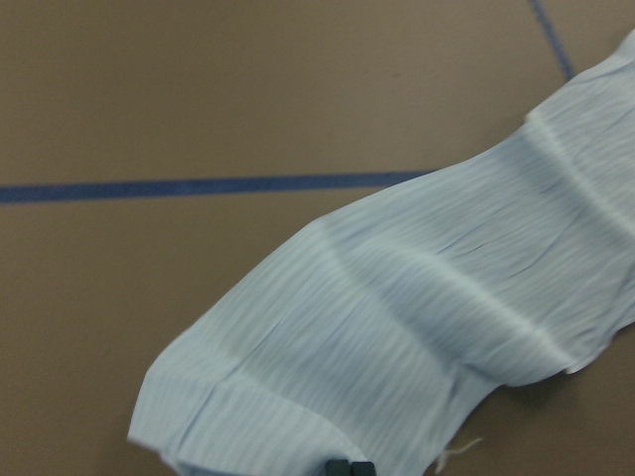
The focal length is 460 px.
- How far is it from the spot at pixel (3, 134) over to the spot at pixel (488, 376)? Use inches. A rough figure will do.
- roughly 11 inches
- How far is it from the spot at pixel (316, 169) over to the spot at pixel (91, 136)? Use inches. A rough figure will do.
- roughly 5 inches
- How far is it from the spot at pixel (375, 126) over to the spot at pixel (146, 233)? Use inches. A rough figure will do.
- roughly 6 inches
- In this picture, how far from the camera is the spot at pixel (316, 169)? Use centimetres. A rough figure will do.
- 28 centimetres or so.
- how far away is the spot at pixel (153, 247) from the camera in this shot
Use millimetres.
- Depth: 240 millimetres.
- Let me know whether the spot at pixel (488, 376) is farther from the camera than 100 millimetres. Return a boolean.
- True
